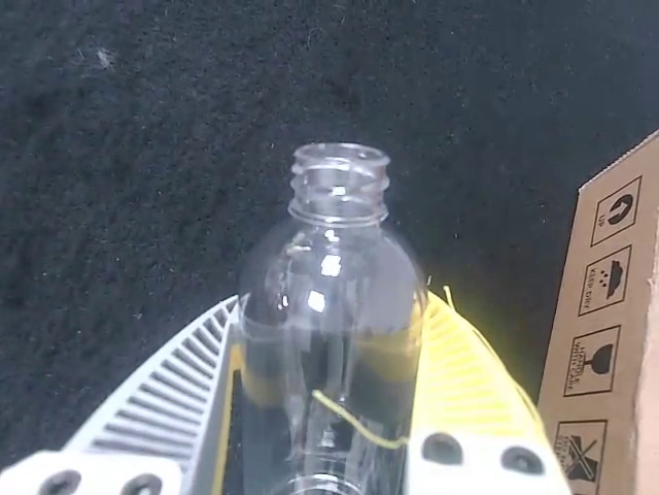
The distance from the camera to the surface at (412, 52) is 233 mm.
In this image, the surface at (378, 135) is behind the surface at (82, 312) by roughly 50 mm.
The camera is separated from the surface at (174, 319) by 165 mm.
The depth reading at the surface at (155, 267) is 170 mm.
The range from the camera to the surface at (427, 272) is 189 mm.
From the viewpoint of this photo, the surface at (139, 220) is 176 mm away.
